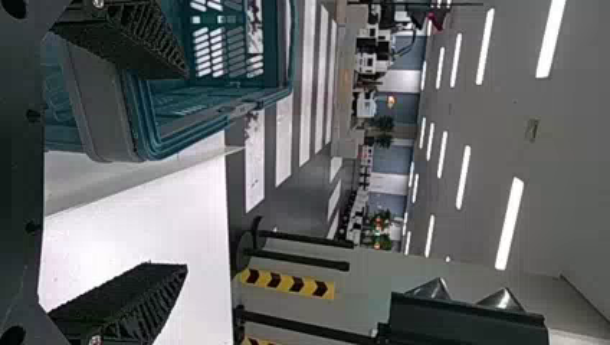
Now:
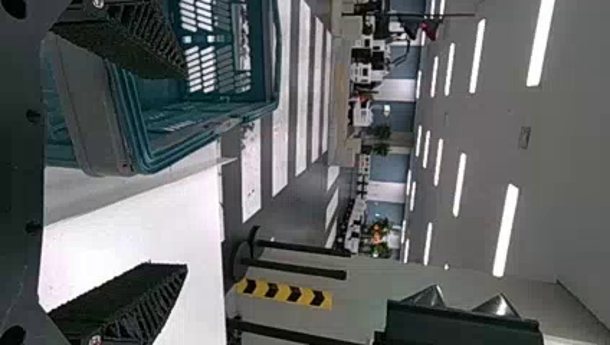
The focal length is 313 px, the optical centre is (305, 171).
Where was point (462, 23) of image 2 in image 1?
[471, 12]
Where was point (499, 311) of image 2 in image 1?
[505, 305]
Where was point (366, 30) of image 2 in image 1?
[371, 20]
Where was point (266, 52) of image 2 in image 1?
[280, 35]
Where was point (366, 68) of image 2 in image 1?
[370, 58]
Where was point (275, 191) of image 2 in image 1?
[278, 182]
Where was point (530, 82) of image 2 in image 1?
[539, 74]
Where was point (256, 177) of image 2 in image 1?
[260, 167]
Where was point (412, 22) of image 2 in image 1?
[418, 11]
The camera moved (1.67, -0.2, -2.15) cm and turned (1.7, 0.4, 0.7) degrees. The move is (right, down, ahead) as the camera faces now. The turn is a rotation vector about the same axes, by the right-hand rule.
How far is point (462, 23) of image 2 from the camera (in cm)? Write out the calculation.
Match in image 1: (471, 12)
Lens distortion: small
With the camera's turn undone = (471, 12) rotated by (-1.7, -0.4, -0.7) degrees = (464, 22)
Disparity in x = 464 − 462 = 2 px, too small to triangulate
Estimated depth ≈ 692.1 cm
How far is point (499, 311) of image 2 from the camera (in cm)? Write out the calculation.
Match in image 1: (505, 305)
Lens distortion: small
With the camera's turn undone = (505, 305) rotated by (-1.7, -0.4, -0.7) degrees = (506, 313)
Disparity in x = 506 − 499 = 7 px, too small to triangulate
Estimated depth ≈ 164.5 cm
